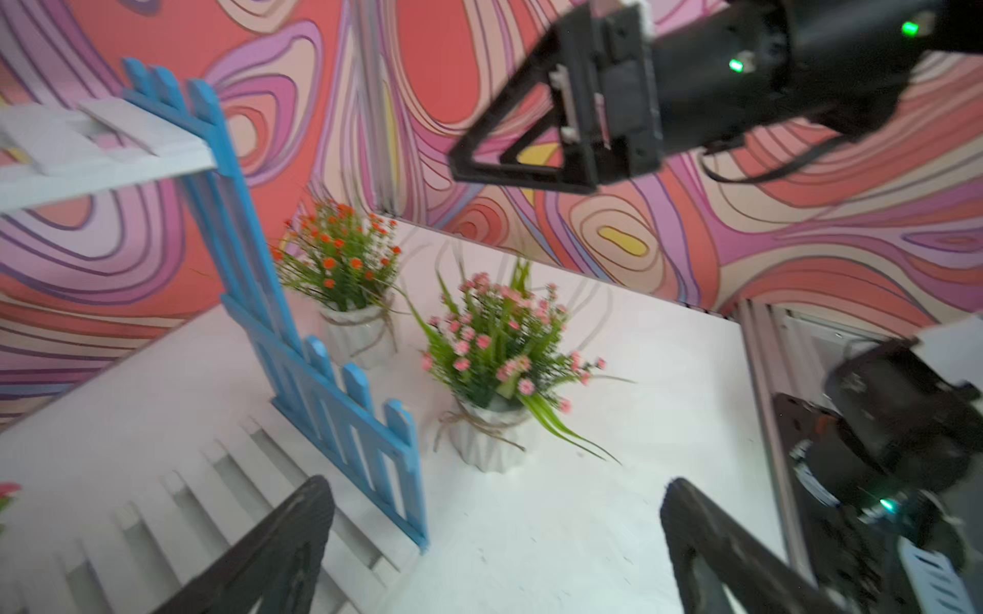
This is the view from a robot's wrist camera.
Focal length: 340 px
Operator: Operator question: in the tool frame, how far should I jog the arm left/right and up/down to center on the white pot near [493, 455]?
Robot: Right by 0.1 cm / down by 17.4 cm
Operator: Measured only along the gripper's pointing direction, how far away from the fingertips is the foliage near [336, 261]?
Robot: 26.7 cm
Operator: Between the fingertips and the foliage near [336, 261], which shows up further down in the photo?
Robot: The fingertips
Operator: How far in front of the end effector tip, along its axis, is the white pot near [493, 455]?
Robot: 16.2 cm
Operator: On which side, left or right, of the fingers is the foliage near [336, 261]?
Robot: Left
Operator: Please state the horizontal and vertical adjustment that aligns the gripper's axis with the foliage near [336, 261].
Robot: Left by 15.9 cm / down by 3.5 cm
